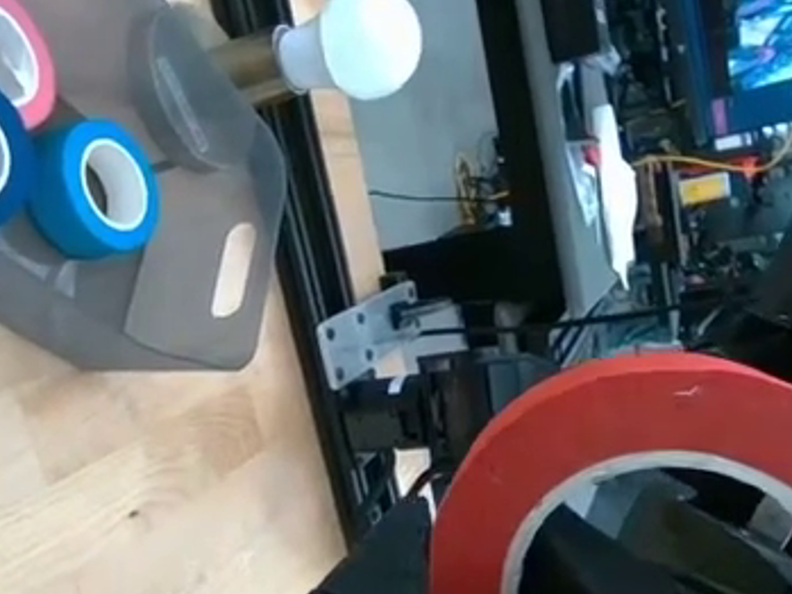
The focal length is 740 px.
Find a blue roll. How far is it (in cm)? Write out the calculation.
Position in the image: (91, 234)
Endpoints: (94, 121), (94, 257)
Size in pixels = 257 - 121 = 136 px
True size ≈ 6.3 cm
Depth = focal length × true size / size in pixels = 740 × 6.3 / 136 = 34.3 cm
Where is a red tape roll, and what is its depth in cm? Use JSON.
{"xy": [681, 406], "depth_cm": 8.5}
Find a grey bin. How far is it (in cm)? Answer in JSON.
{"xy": [128, 304], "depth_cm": 38.1}
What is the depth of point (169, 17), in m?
0.398
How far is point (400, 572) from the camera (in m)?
0.079
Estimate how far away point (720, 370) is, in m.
0.084
